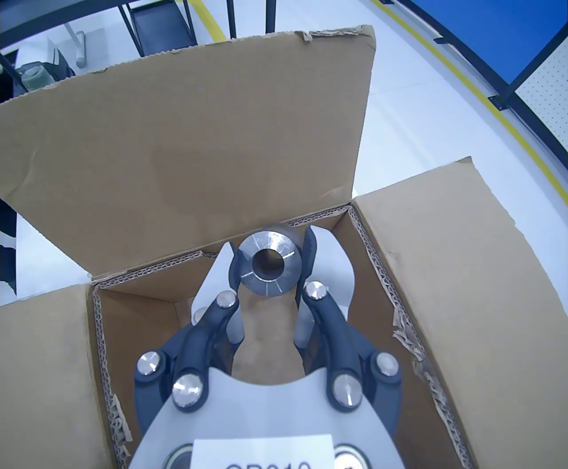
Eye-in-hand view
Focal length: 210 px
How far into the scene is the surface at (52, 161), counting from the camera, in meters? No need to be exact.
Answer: 0.10 m
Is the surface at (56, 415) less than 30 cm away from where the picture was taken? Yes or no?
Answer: yes
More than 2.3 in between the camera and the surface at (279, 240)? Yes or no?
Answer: yes
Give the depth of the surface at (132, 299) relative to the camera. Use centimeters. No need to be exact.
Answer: 21 cm
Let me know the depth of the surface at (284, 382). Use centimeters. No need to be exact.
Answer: 28 cm
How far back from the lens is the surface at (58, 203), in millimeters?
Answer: 114 mm
